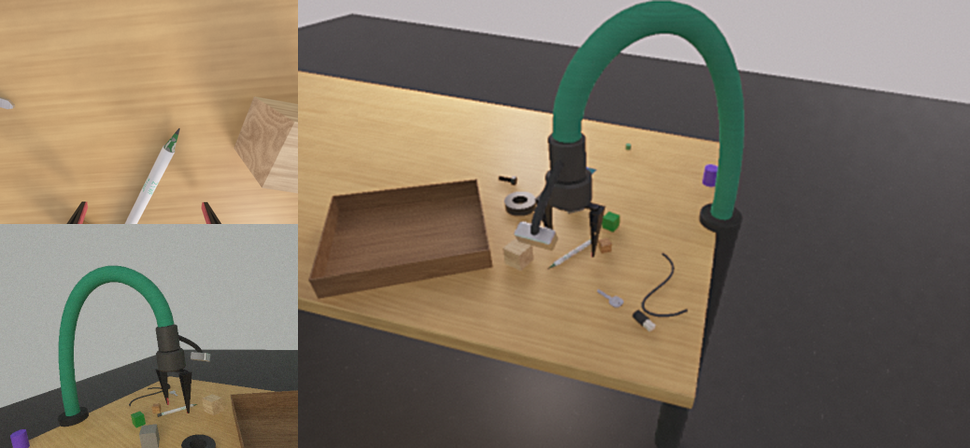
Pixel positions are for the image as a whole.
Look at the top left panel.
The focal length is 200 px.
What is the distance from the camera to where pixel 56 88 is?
116 mm

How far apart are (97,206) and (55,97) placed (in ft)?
0.287

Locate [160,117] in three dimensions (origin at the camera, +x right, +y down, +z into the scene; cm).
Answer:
(0.7, 0.3, 12.2)

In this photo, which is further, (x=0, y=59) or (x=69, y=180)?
(x=69, y=180)

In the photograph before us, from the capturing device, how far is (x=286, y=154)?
9.0 cm

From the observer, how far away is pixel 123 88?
0.116 metres

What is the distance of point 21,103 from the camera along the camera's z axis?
0.393 feet

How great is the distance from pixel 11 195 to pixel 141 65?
0.135 metres

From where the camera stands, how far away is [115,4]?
0.100m

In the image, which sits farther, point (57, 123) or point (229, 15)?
point (57, 123)

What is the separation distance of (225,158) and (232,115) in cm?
3.1

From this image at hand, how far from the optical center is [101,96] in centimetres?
11.8

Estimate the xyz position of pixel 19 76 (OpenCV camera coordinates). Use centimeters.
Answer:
(-7.3, -2.0, 11.4)

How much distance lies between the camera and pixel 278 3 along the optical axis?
9.9cm

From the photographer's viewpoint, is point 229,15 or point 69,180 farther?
point 69,180

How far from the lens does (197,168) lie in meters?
0.136

